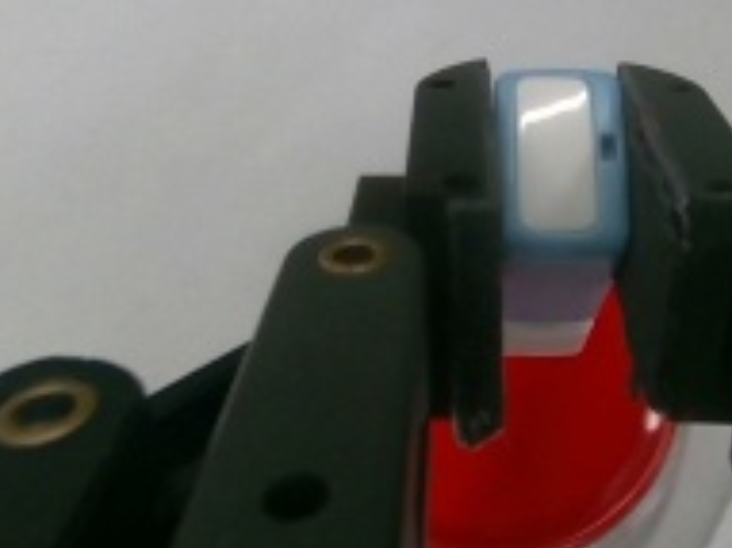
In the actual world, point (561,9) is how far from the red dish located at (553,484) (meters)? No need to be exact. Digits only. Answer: 0.13
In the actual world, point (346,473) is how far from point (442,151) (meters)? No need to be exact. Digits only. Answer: 0.05
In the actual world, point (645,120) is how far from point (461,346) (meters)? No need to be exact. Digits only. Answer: 0.03
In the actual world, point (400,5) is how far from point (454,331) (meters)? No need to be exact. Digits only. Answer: 0.16
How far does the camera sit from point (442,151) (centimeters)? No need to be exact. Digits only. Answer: 9
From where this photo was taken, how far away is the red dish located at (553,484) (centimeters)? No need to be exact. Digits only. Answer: 15
